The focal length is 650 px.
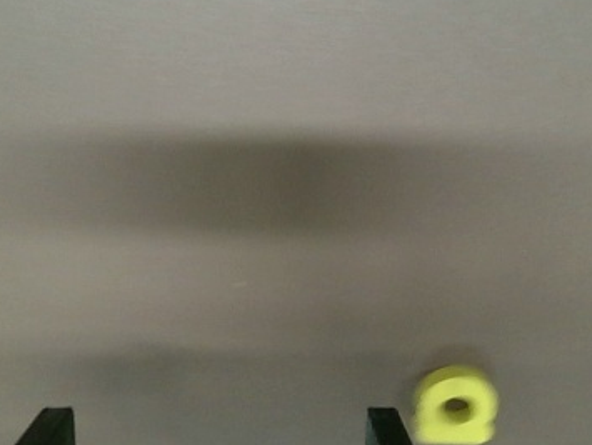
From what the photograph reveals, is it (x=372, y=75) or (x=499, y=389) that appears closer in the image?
(x=372, y=75)

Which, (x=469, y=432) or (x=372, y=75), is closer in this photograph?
(x=372, y=75)

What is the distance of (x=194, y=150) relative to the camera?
19.8cm

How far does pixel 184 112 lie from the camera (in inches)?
7.65

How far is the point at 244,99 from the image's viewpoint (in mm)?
194

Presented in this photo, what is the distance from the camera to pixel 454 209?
20.6cm

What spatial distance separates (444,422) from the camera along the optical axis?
22.2 cm

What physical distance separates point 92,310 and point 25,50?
0.085 m

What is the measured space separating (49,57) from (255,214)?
0.259 feet

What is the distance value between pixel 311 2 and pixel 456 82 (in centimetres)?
5.0

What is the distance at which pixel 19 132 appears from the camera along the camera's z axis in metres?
0.194

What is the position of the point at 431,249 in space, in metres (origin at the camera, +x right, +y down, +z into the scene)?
(0.043, 0.008, 0.210)

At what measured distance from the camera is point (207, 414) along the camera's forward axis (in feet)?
0.734

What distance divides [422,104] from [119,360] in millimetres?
130

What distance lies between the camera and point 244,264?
8.23 inches

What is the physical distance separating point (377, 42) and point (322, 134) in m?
0.032

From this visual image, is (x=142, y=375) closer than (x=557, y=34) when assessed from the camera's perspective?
No

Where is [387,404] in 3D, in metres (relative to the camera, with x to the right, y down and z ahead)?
(0.031, 0.062, 0.225)

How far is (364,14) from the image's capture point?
0.617 ft

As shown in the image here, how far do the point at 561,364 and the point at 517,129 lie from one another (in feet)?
0.270

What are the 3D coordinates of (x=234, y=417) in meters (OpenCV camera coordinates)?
(-0.021, 0.067, 0.225)
